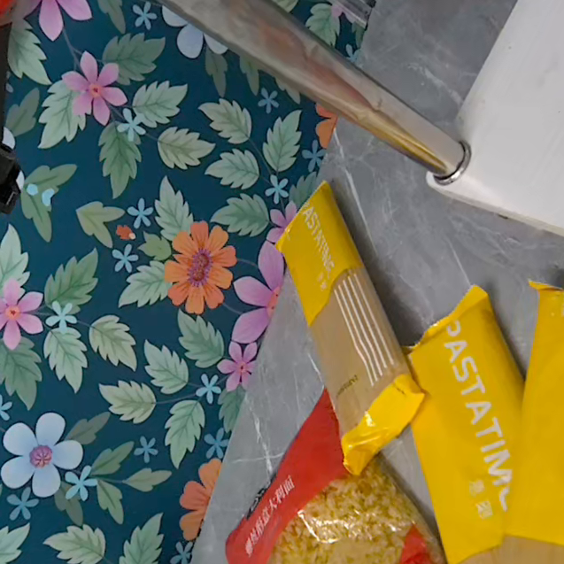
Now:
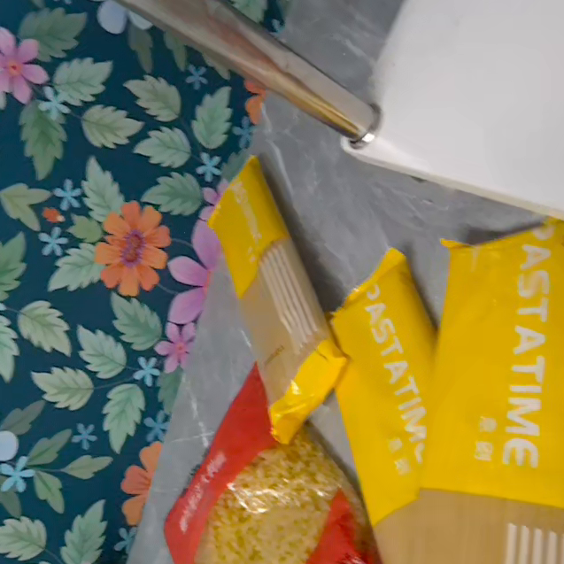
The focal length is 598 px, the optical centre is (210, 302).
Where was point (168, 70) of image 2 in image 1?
[241, 93]
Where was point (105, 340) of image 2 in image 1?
[170, 356]
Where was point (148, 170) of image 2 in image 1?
[218, 191]
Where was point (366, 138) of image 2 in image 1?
[454, 175]
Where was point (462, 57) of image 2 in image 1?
[561, 99]
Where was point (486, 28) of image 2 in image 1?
out of view
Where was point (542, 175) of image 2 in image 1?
out of view
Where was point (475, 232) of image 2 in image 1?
out of view
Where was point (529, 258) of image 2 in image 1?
out of view
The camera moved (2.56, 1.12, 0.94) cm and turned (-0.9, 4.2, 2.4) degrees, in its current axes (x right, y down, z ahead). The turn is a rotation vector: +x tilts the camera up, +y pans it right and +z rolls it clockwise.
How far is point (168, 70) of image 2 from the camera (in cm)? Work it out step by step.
In image 1: (241, 93)
Lens distortion: small, but non-square pixels can throw off triangulation
Depth ≈ 72.3 cm
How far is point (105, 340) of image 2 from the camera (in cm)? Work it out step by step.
In image 1: (170, 356)
Lens distortion: small
With the camera's turn undone = (170, 356) rotated by (0.9, -4.2, -2.4) degrees = (128, 349)
Shift in x = 128 - 105 = 23 px
Pixels from centre = 128 - 210 = -82 px
Depth = (focal length × move right - pixels from centre × move ahead) / shift = (598 × 2.56 - (-82) × 0.94) / 23 = (1530.88 - (-77.08)) / 23 = 1607.96 / 23 = 69.9 cm
